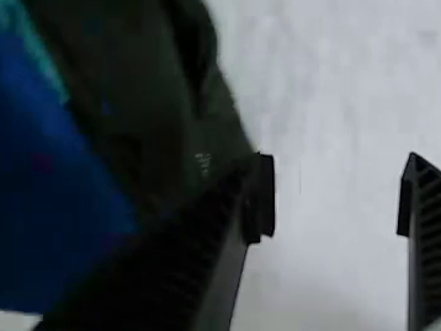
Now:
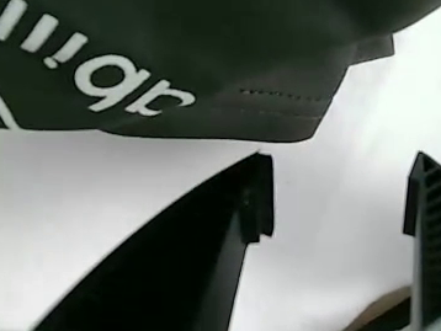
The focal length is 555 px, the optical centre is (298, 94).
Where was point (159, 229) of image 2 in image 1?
on the gripper
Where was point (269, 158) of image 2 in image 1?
on the gripper
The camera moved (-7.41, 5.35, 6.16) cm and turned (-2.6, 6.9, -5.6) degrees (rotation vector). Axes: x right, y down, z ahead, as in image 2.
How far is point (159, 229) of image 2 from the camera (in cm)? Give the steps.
Match in image 1: it moves with the camera, so can't triangulate
Depth by eye ≈ 10.4 cm
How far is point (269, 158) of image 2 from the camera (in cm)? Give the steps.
Match in image 1: it moves with the camera, so can't triangulate
Depth by eye ≈ 13.6 cm
